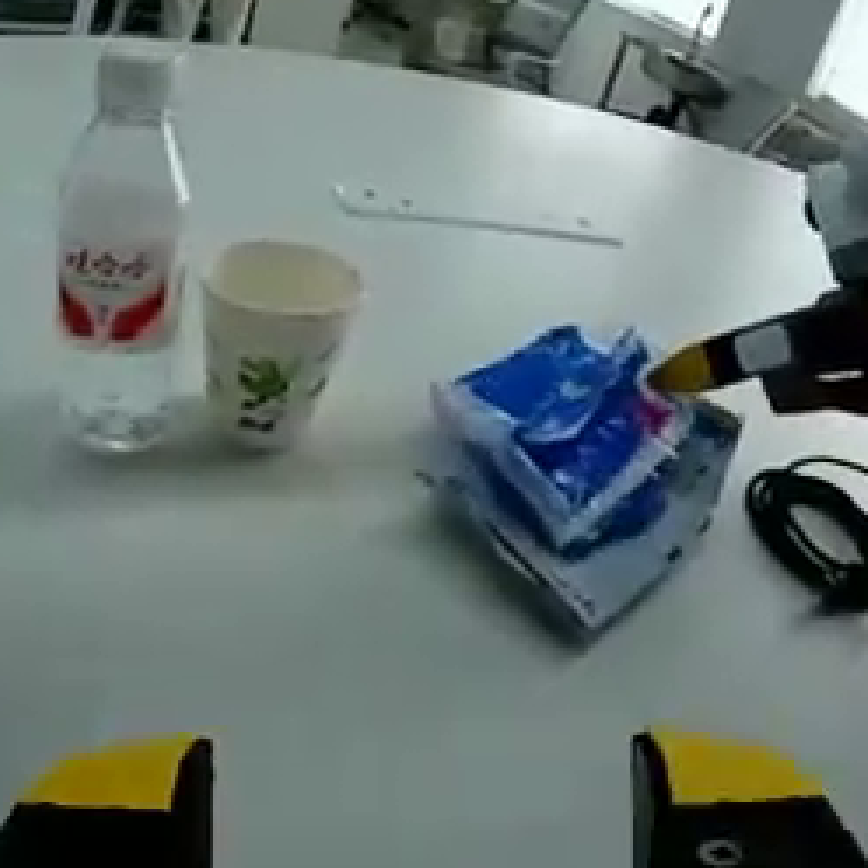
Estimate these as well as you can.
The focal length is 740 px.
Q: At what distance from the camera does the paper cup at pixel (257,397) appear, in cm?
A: roughly 31.9cm
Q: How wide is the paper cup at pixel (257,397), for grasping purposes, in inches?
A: roughly 2.3in
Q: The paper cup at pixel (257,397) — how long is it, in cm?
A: roughly 9.3cm
